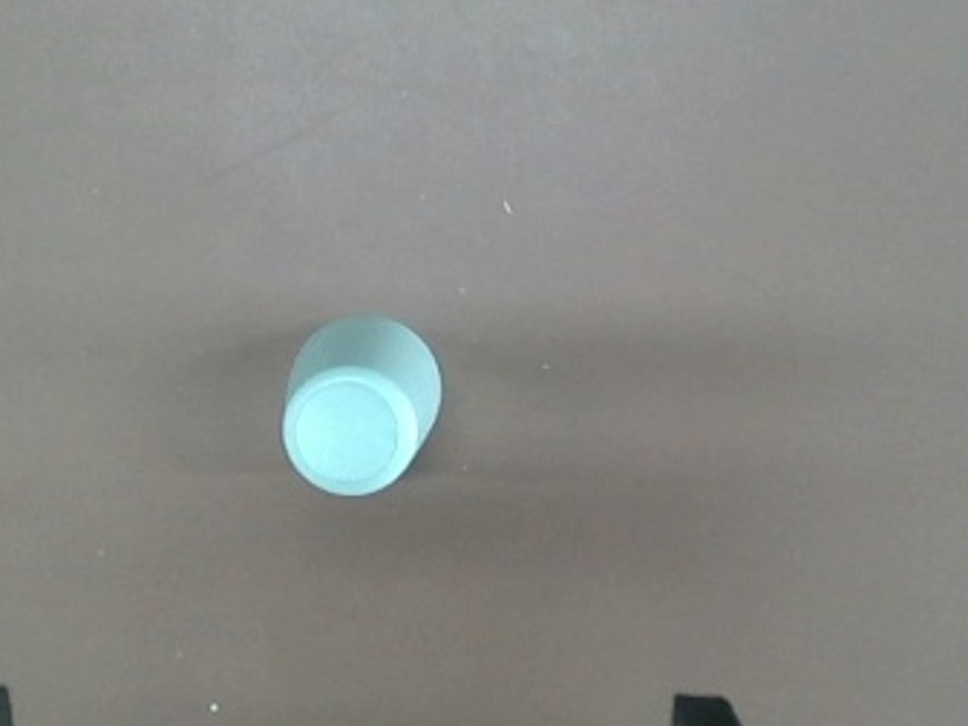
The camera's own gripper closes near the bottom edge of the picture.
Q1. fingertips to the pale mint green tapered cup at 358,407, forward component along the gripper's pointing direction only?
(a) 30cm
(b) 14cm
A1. a

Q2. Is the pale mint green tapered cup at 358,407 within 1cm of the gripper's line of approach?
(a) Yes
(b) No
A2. b

